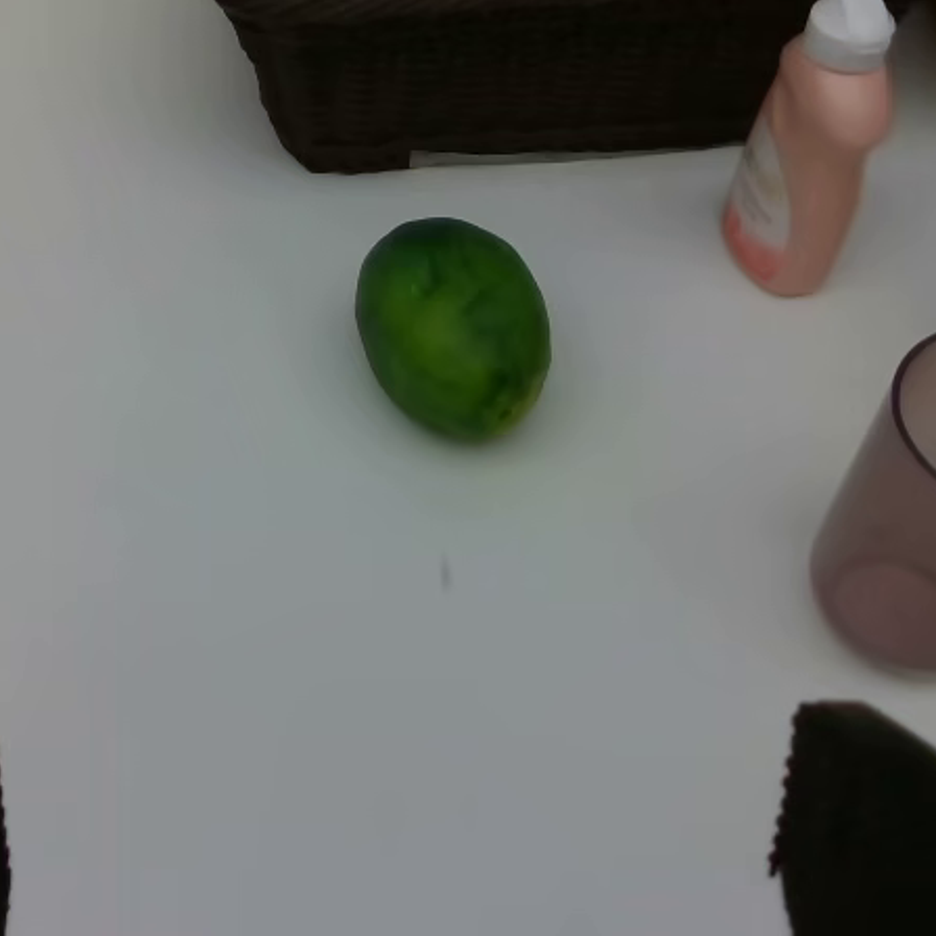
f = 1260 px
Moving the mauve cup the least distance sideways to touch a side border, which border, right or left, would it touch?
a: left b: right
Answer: b
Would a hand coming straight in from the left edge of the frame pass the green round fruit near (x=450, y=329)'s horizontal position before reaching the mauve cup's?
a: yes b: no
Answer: a
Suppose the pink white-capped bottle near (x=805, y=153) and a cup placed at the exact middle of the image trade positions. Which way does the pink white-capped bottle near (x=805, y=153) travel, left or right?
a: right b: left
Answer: b
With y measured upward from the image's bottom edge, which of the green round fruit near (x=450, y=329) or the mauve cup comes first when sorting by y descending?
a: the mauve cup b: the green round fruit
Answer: b
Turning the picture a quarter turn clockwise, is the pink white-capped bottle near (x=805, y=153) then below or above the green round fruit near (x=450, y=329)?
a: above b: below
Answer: b
